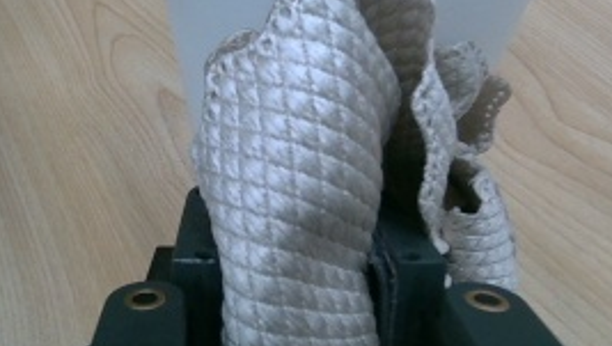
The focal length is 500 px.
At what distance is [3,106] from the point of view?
0.203 metres

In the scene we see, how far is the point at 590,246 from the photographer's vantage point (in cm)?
17.7

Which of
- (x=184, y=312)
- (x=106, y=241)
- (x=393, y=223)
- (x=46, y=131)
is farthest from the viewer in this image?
(x=46, y=131)

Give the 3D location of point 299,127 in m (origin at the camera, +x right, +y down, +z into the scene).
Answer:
(-0.001, -0.007, 0.072)

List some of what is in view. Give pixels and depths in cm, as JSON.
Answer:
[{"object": "beige quilted cloth", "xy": [308, 232], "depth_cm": 7.4}]

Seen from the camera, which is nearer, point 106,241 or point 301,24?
point 301,24

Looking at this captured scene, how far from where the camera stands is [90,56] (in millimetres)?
220

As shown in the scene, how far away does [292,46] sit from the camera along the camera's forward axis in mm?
71

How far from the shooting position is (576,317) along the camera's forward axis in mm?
163

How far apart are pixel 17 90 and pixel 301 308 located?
0.637 ft

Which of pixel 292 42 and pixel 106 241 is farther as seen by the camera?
pixel 106 241

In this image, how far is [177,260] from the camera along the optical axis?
0.250ft

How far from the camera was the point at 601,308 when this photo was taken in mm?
165

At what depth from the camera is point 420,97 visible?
0.083m

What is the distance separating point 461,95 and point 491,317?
0.043 meters

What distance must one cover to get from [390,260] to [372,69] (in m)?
0.029

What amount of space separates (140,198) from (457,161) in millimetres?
122

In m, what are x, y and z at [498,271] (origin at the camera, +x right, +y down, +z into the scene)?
(0.036, 0.019, 0.098)
